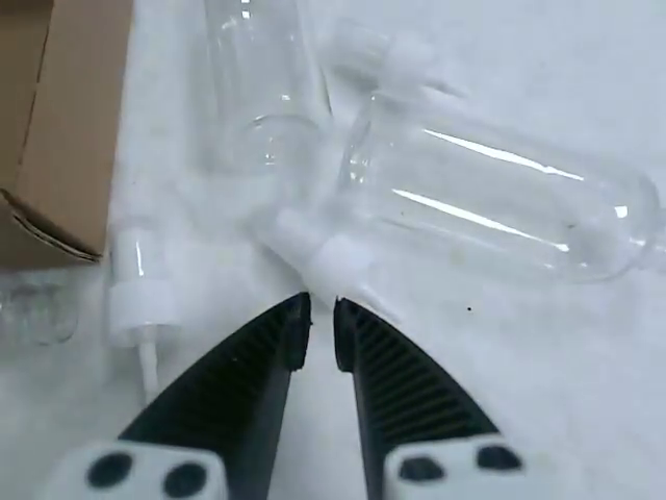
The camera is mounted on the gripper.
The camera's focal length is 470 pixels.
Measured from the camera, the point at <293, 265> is 17.5 centimeters away.
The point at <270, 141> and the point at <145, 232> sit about 6.2 centimeters from each other.
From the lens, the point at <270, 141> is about 19.7 centimeters away.
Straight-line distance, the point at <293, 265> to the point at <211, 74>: 10.2 centimeters.
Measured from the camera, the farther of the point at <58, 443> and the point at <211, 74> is the point at <211, 74>.
